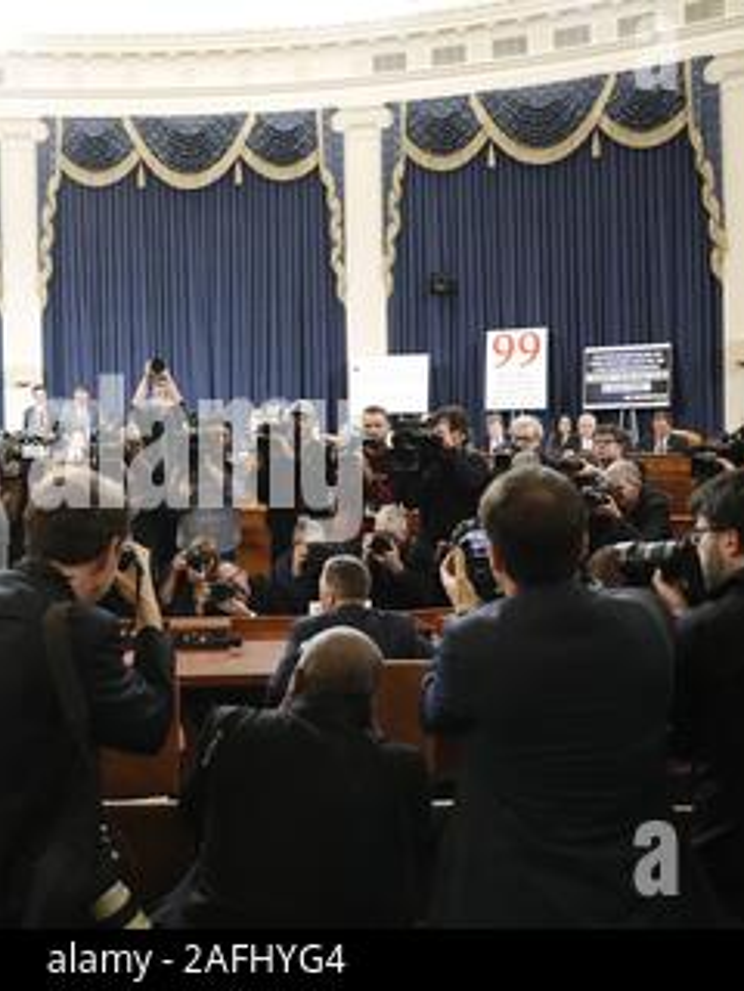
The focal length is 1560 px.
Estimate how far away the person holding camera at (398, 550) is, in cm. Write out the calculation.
Edge pixels: (384, 504), (409, 610)
True size ≈ 40.7 cm
Apparent size = sqrt((409 - 384)^2 + (610 - 504)^2) = 109 px
Distance = focal length * true size / apparent size = 1560 * 40.7 / 109 = 582.5 cm
